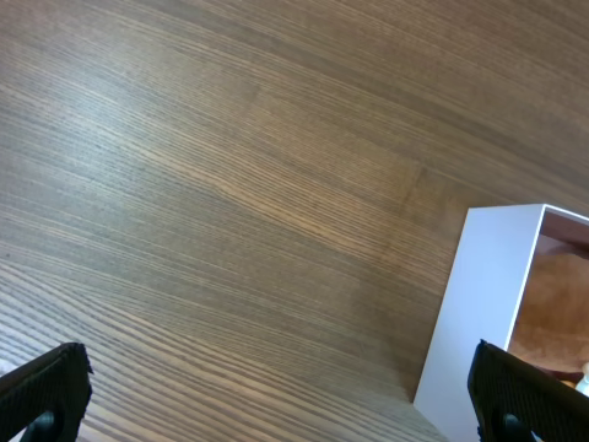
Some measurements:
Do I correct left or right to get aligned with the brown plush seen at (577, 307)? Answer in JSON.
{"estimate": "right"}

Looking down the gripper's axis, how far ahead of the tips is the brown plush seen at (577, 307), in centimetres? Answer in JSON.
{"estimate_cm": 16.8}

